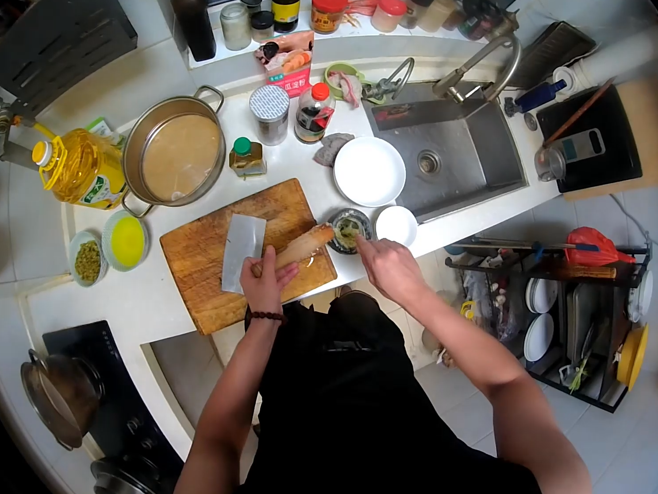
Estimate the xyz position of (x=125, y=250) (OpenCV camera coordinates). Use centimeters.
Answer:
(-53.0, 1.5, 56.3)

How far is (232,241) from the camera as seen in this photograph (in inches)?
24.68

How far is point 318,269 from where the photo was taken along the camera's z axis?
0.665 meters

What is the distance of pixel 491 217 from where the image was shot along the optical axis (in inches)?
30.00

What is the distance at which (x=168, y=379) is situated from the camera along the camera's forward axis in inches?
28.41

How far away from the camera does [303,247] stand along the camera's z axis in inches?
19.42

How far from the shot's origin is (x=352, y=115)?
2.256ft

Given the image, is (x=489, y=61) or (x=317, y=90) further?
(x=489, y=61)

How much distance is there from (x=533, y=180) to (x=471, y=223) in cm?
39.5

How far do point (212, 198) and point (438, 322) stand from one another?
22.92 inches

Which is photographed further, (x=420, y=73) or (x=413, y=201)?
(x=413, y=201)

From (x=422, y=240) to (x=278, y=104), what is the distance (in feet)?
1.694

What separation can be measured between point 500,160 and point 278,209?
1.016 metres

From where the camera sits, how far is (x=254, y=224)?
0.633m

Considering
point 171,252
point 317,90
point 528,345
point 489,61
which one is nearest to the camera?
point 317,90

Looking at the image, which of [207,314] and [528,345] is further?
[528,345]

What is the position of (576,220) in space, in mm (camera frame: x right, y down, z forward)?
(1157, -106, 874)

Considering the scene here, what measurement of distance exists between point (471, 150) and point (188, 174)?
3.534ft

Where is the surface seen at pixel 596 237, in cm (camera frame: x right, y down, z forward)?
(98.9, -1.8, 64.1)

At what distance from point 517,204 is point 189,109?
1.075 m

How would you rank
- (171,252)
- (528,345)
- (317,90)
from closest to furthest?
1. (317,90)
2. (171,252)
3. (528,345)

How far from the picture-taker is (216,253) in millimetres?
631

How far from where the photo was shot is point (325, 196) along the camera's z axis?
2.239ft
